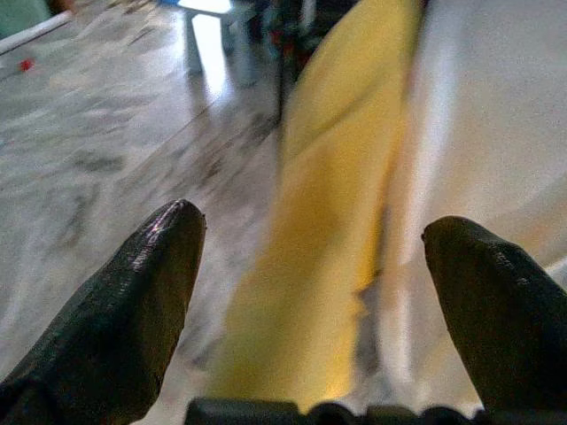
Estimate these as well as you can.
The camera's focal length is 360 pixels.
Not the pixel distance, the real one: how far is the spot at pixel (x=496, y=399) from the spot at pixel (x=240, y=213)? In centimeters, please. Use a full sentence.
distance from the spot at pixel (x=496, y=399) to the spot at pixel (x=240, y=213) is roughly 97.6 cm
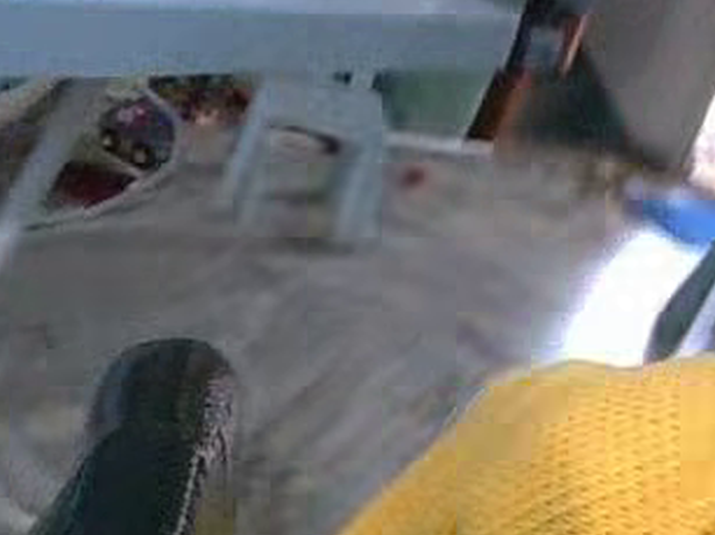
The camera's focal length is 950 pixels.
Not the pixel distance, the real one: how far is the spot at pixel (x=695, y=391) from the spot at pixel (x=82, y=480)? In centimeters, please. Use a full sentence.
distance from the spot at pixel (x=695, y=391) to the spot at pixel (x=82, y=480) is roughly 4.8 cm
